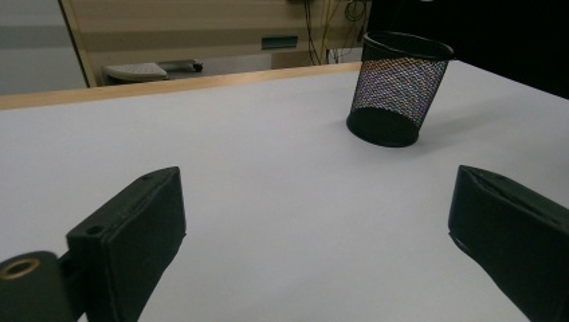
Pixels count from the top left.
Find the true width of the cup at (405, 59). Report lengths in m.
Approximately 0.075 m
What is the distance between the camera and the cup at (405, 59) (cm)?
Approximately 26.2 cm
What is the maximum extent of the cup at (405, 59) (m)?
Approximately 0.124 m
